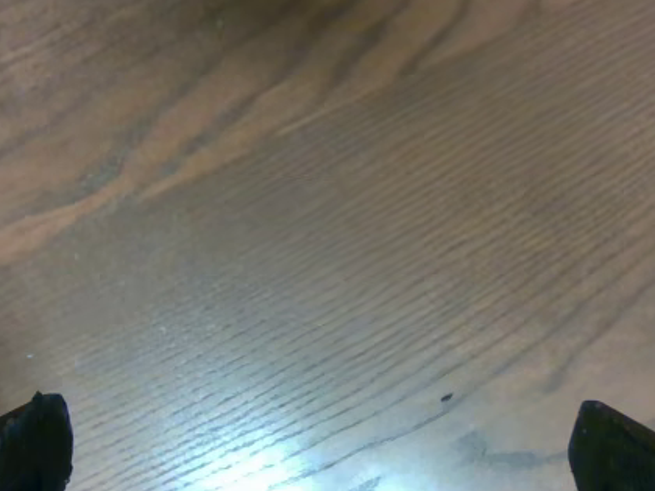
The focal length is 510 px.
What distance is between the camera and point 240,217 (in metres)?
0.249

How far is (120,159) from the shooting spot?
0.243 m

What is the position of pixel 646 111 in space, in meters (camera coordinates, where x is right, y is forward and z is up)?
(0.161, 0.257, 0.068)

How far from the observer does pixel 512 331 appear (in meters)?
0.261

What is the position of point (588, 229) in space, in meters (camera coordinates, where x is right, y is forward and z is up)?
(0.133, 0.260, 0.008)

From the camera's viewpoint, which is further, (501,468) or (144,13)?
(501,468)

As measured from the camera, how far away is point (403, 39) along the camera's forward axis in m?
0.247

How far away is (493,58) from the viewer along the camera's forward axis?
9.87 inches

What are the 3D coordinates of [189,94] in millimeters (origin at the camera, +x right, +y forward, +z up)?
(-66, 243, 73)

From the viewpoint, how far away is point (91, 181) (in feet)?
0.798

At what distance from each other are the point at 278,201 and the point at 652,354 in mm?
212

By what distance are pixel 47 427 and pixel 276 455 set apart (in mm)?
191

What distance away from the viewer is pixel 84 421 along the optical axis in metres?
0.252

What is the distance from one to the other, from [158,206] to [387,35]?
0.139m

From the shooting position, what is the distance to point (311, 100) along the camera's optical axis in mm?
247

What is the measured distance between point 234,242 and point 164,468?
0.122 meters

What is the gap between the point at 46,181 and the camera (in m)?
0.242

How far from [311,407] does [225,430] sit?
4.5cm

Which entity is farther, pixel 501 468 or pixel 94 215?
pixel 501 468

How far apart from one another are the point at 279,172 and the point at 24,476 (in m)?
0.186
